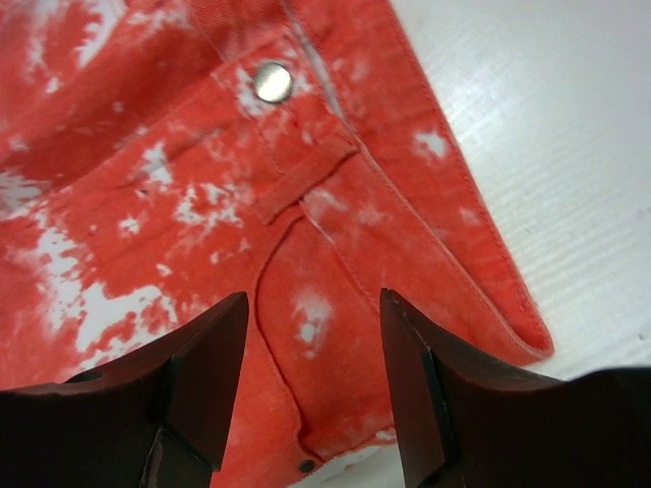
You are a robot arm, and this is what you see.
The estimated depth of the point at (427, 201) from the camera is 7 in.
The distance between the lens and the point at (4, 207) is 9 in.
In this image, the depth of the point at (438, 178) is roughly 7 in.
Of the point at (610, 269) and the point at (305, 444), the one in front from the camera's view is the point at (610, 269).
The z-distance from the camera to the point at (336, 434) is 7 in.
